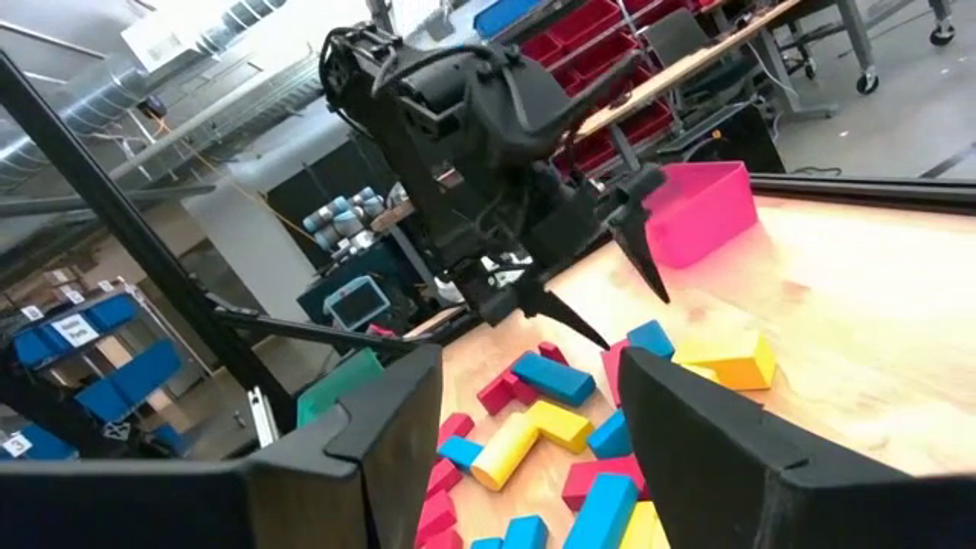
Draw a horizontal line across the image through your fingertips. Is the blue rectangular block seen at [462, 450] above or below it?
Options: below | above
below
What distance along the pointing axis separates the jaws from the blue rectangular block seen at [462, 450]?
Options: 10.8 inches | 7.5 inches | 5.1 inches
10.8 inches
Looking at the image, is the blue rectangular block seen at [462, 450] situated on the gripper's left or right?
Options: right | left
left
